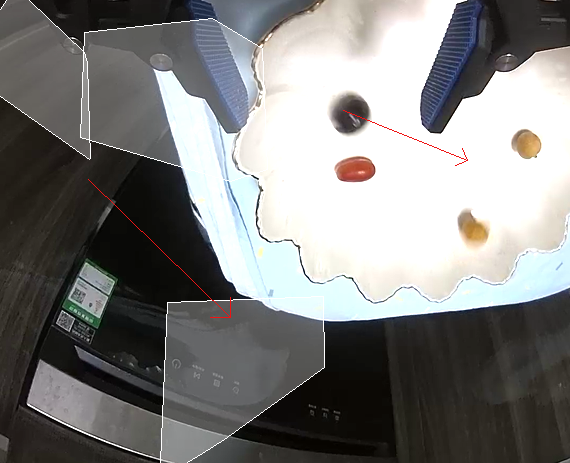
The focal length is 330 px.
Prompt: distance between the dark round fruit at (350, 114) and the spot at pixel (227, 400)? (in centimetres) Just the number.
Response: 34.2

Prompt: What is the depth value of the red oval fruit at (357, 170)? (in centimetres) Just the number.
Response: 24.2

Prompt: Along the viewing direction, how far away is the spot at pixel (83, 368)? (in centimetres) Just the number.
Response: 26.1

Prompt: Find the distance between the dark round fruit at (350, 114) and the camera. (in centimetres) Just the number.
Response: 21.4

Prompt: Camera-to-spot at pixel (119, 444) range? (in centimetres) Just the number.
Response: 23.9

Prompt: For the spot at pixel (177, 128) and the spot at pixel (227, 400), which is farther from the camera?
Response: spot at pixel (227, 400)

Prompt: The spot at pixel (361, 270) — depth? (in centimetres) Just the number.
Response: 27.6

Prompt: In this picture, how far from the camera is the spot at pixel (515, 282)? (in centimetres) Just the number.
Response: 36.1

